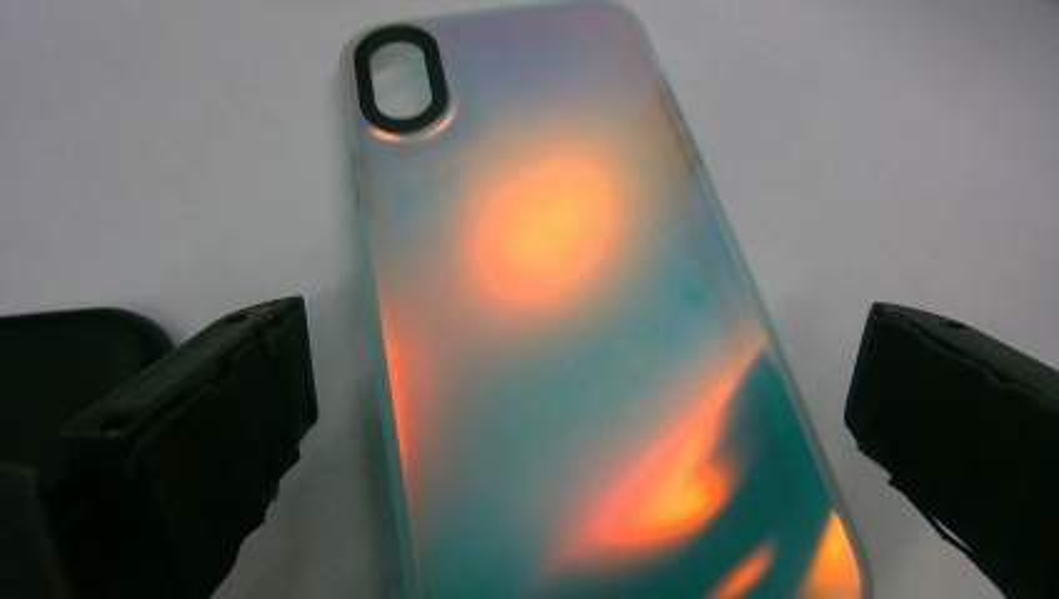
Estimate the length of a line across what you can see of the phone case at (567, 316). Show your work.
Real size ≈ 7.9 cm
Endpoints: (378, 340), (752, 293)
Size in the image = √((752 - 378)² + (340 - 293)²) = 377 px
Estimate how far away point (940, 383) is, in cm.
7.0
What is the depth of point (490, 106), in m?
0.133
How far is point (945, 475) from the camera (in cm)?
7.0
